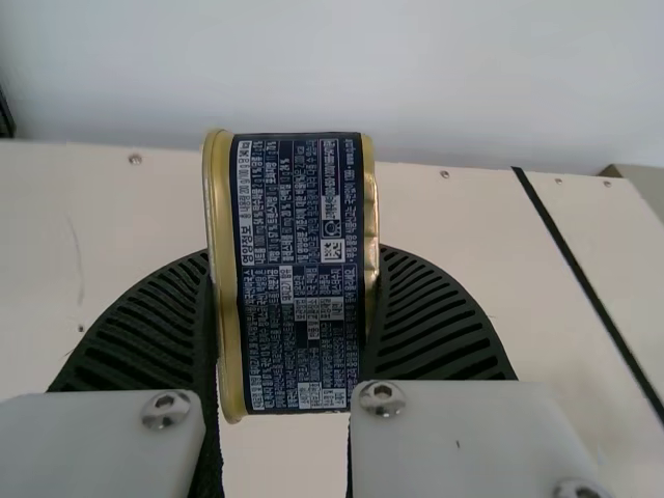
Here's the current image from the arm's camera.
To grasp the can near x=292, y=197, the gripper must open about 4.6 centimeters.
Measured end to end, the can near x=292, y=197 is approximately 8.0 centimeters.
